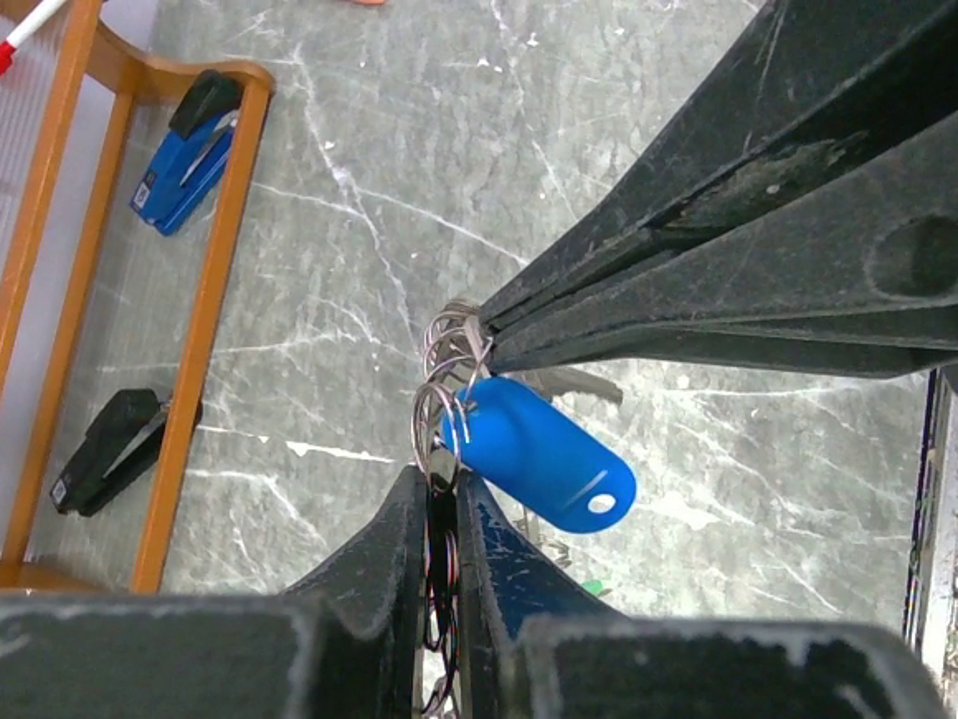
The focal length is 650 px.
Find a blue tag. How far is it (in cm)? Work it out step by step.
Pixel: (524, 447)
Opposite edges: (466, 404), (623, 517)
Size in the image = √((623 − 466)² + (517 − 404)²) = 193 px
Real size ≈ 4.3 cm
Depth = focal length × real size ÷ size in the image = 650 × 4.3 ÷ 193 = 14.5 cm
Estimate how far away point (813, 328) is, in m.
0.10
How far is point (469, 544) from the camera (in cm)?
9.9
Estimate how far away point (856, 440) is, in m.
0.38
